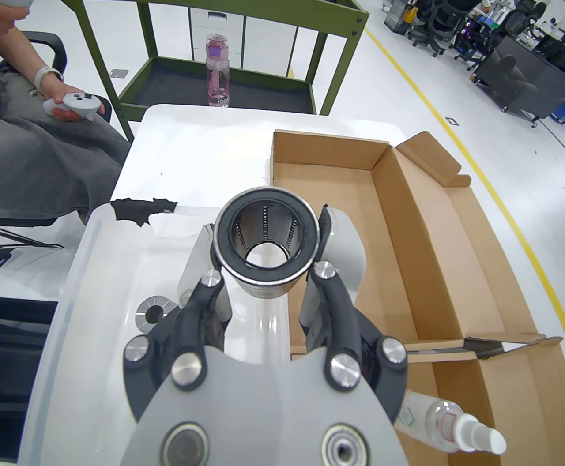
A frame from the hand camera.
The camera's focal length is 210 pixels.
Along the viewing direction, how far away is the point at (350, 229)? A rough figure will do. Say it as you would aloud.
ten centimetres

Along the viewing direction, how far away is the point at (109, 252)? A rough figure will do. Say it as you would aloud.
twenty-four centimetres

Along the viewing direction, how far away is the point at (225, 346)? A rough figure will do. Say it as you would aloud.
twenty-five centimetres

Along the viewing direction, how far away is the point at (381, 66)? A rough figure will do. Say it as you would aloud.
two hundred twenty-five centimetres

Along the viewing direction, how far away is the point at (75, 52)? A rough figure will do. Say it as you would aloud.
one hundred fifty-seven centimetres

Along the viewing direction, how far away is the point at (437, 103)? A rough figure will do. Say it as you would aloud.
two hundred two centimetres

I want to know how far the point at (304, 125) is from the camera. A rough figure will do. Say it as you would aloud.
forty-seven centimetres

